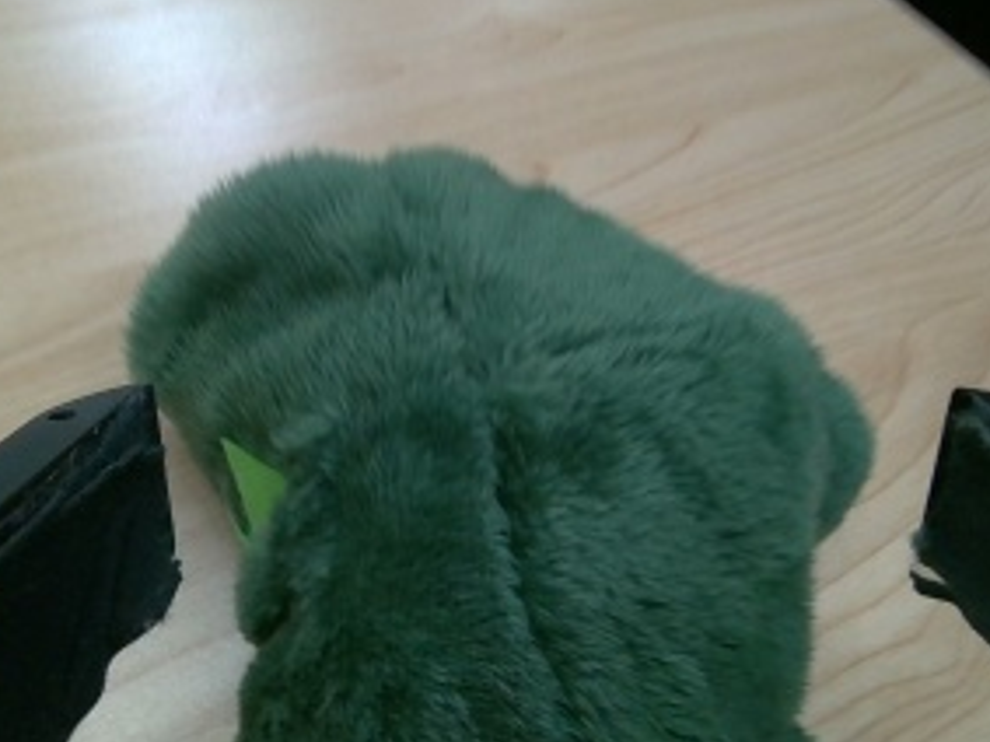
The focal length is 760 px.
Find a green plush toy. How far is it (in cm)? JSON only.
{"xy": [512, 505], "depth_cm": 9.8}
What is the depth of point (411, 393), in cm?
10.6
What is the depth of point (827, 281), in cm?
23.3
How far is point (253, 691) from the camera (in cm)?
10.4
